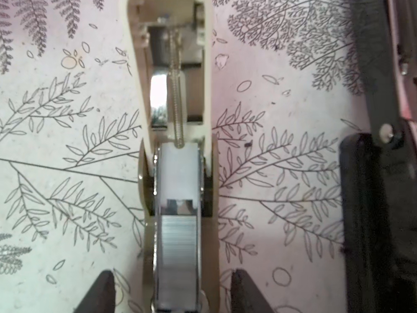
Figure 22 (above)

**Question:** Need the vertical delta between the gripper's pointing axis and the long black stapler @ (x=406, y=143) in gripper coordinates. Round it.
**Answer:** Up: 4 centimetres

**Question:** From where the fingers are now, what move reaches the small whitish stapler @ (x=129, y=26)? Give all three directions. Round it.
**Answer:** Left: 1 centimetre, up: 8 centimetres, forward: 1 centimetre

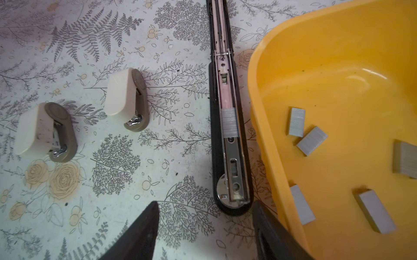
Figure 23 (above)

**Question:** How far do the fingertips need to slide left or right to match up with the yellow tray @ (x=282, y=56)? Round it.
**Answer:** Right: 7 centimetres

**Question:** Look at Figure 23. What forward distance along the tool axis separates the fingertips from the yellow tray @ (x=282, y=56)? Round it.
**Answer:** About 8 centimetres

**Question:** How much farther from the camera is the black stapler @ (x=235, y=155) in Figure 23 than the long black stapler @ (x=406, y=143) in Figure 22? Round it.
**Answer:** 4 centimetres

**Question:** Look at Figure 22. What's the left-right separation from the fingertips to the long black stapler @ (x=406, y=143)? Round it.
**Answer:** Right: 7 centimetres

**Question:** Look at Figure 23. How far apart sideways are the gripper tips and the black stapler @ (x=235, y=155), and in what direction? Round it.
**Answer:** Right: 3 centimetres

